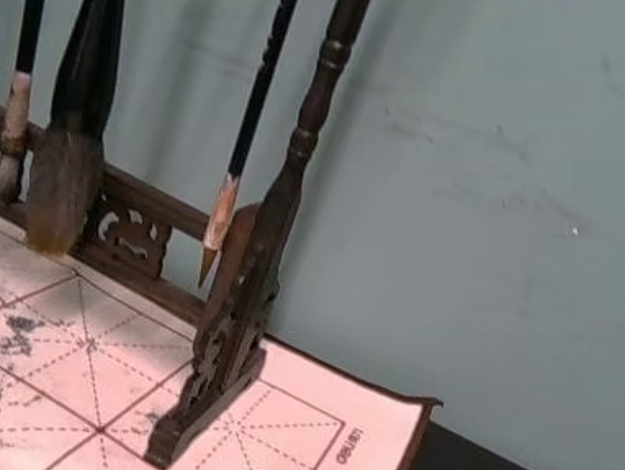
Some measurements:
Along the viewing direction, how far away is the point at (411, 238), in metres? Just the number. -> 0.398
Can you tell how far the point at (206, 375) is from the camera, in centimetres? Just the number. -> 31.3
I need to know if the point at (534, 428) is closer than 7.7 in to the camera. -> no
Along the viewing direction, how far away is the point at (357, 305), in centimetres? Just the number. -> 41.9
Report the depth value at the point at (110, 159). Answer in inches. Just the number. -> 18.1
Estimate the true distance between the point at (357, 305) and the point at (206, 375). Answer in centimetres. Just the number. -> 13.5
